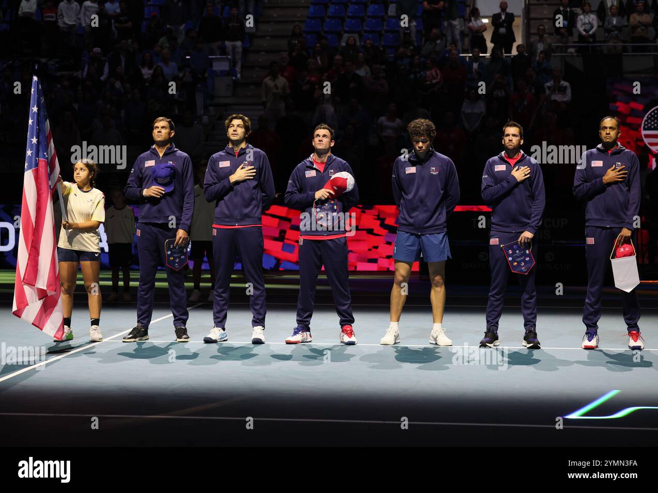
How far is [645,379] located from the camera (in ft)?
20.8

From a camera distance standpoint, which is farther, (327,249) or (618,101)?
(618,101)

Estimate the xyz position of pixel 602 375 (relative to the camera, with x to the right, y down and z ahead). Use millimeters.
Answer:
(2229, 1049, 6504)

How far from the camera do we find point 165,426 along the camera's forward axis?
4.95m

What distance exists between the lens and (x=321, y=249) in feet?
26.4

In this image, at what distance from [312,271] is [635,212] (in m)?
3.20

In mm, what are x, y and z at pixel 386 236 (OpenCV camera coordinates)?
(1138, -190, 15846)

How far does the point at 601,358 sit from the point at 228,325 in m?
4.29

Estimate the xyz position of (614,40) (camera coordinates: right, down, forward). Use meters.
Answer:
(6.39, -4.60, 17.84)

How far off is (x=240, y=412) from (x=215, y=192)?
3174 millimetres

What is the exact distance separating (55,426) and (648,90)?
49.2 ft

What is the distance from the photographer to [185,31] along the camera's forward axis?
21.7 meters

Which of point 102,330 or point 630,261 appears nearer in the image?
point 630,261

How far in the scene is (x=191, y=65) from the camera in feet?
64.5

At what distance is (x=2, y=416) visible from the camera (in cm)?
518

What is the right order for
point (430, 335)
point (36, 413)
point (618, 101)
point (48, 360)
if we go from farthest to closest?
point (618, 101), point (430, 335), point (48, 360), point (36, 413)

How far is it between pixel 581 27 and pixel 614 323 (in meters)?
10.6

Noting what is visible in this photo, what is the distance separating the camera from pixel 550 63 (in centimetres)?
1741

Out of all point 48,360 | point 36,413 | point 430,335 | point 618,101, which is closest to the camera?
point 36,413

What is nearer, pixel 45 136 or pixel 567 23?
pixel 45 136

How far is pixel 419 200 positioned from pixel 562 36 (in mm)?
12056

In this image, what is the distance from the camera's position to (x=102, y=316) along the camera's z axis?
10.1m

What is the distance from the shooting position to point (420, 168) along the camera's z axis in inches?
314
